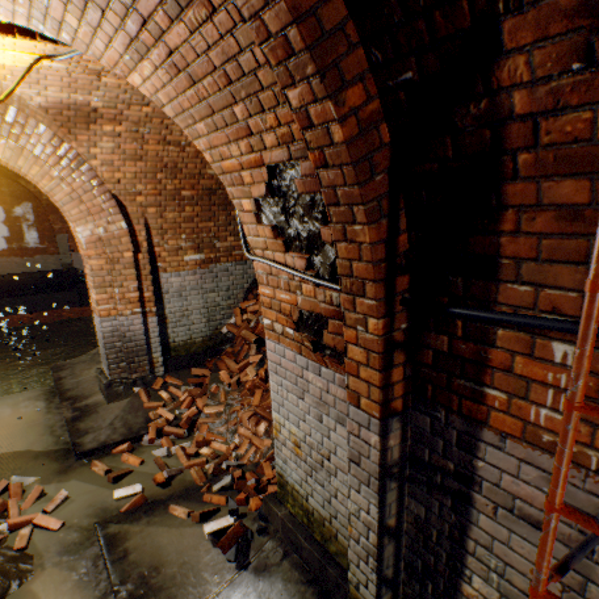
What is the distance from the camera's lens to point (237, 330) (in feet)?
24.4

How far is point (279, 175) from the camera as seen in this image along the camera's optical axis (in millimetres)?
2606

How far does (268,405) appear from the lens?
6.01m

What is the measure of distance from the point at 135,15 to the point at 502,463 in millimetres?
2978

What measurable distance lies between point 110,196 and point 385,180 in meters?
5.82

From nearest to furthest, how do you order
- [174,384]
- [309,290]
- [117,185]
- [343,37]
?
1. [343,37]
2. [309,290]
3. [117,185]
4. [174,384]

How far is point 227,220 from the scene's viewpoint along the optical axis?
790 cm

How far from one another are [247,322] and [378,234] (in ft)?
18.3

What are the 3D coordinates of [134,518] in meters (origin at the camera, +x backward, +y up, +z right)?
(-4.35, -2.40, -1.80)

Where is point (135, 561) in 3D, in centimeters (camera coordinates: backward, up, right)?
(-376, -251, -156)

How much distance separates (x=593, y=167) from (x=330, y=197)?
3.25ft

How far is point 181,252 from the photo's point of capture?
757cm

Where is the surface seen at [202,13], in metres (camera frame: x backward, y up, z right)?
(-2.15, 1.33, -0.46)

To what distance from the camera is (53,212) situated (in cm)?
1890

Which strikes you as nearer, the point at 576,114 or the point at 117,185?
the point at 576,114

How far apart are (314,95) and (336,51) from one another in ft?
0.51

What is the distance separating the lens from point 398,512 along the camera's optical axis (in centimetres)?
230

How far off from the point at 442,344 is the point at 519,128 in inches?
36.8

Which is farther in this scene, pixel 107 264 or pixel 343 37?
pixel 107 264

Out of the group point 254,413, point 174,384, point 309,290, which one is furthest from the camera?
point 174,384

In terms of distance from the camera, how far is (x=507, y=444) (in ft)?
5.69

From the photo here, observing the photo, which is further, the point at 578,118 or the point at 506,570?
the point at 506,570

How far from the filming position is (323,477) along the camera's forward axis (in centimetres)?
305
